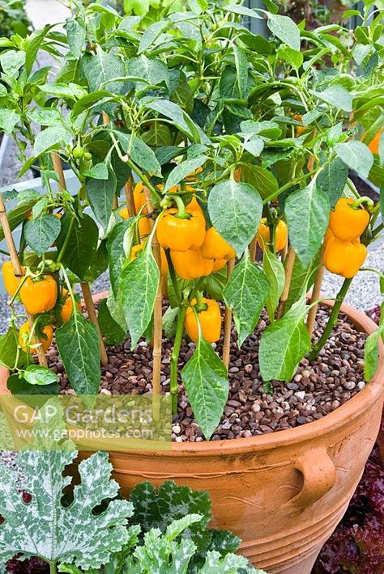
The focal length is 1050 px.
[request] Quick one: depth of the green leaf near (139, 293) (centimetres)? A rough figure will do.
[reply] around 137cm
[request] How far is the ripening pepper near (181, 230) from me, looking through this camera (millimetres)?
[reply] around 1361mm
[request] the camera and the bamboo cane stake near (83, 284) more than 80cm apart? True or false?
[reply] true
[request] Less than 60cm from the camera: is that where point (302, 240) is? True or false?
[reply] false
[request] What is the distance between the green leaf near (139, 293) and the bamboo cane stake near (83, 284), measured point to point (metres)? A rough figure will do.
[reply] around 0.30m
